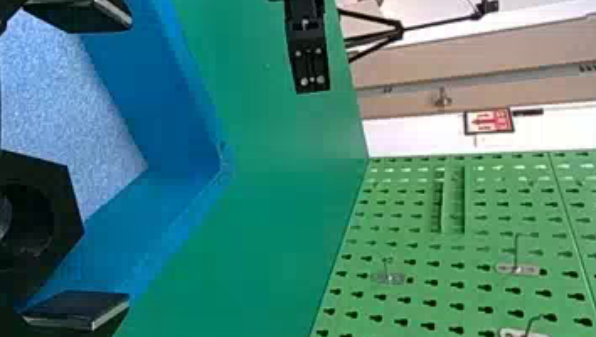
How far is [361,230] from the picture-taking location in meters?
0.93

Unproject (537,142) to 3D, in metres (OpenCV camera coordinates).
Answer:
(0.802, -0.087, 1.189)

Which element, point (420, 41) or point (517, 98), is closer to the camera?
point (517, 98)

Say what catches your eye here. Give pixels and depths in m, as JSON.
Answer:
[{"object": "blue bin", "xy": [147, 100], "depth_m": 0.327}]

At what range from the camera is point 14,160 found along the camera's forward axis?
196 mm

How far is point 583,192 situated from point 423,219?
366 millimetres

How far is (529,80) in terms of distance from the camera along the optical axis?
143.6 cm

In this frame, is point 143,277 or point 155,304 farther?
point 155,304

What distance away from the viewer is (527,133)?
123.9 cm

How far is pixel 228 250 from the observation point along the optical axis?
0.50 meters

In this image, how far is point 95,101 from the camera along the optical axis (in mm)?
321

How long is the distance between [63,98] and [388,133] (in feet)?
4.43

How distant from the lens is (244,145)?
1.811 ft

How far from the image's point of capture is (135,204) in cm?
31.6

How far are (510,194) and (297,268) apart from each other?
0.58 metres

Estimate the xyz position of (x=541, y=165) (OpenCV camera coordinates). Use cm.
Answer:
(63.9, -0.7, 93.6)

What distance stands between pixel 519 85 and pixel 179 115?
1530 mm

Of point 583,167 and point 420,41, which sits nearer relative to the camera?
point 583,167
